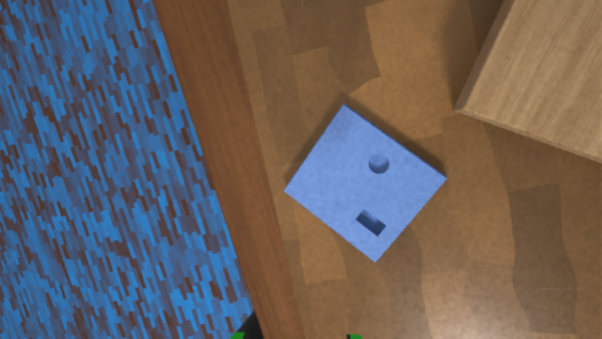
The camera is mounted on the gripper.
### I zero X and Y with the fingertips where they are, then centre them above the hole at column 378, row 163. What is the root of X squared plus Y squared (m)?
about 0.06 m

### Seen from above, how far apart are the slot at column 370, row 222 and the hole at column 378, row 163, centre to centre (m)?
about 0.03 m

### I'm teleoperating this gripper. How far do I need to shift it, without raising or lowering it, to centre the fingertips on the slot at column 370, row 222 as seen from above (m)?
about 0.03 m

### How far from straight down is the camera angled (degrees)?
about 19°

